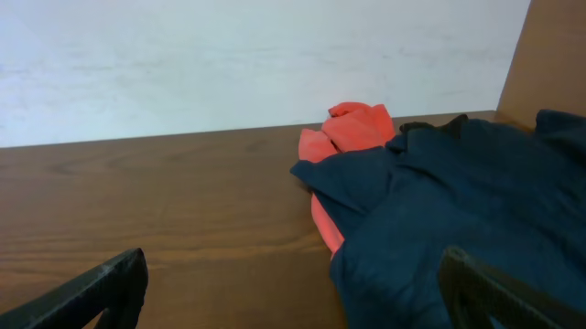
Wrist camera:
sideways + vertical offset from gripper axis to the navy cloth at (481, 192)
right by 21.5 centimetres / down by 9.8 centimetres
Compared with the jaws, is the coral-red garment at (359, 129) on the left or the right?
right
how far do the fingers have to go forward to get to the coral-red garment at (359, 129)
41.7 centimetres
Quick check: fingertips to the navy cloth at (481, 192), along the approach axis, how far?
22.1 centimetres
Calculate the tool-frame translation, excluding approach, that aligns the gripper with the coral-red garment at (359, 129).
right by 11.5 centimetres / down by 8.7 centimetres
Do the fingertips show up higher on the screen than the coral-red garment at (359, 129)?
no
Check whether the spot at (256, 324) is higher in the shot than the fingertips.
no
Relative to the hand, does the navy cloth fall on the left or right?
right
